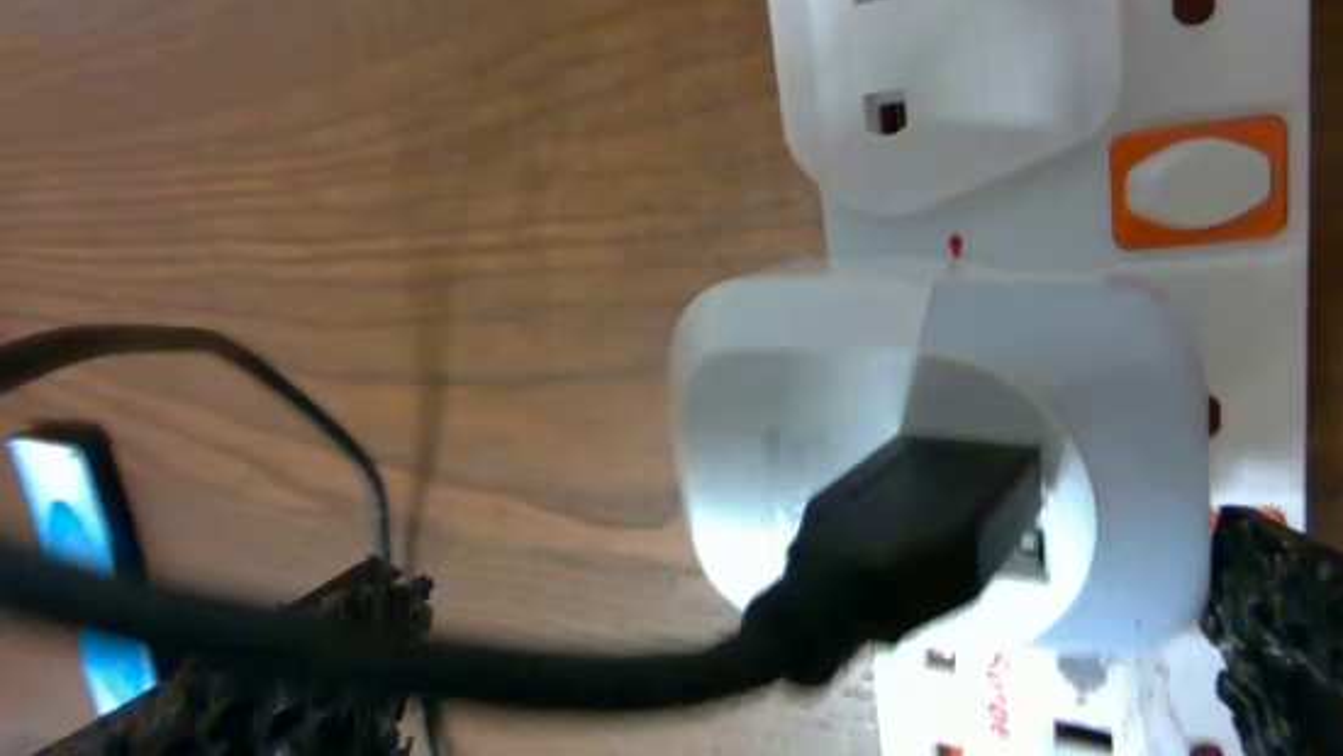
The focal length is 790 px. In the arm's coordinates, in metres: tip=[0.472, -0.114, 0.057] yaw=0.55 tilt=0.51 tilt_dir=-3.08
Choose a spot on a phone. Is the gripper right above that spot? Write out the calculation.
Phone: at (62, 452)
Where the gripper would land: (792, 580)
Error right in the image ≈ -0.350 m
Error up in the image ≈ -0.067 m (measured parallel to the ground, though from here the point appears above the landing spot)
Image right, in the arm's axes = (cos(yaw), sin(yaw)) = (cos(0.55), sin(0.55)) = (0.853, 0.523)
Image up, in the arm's axes = (-sin(yaw), cos(yaw)) = (-0.523, 0.853)
Move = error right × image right + error up × image up = -0.350 × (0.853, 0.523) + (-0.067) × (-0.523, 0.853) = (-0.264, -0.240) m
Target = tip + move = (0.472, -0.114) + (-0.264, -0.240) = (0.208, -0.354) m
Length of the move = √((-0.264)² + (-0.240)²) = 0.357 m
Lined up (within 0.02 m)? 0.357 ≥ 0.02, so no
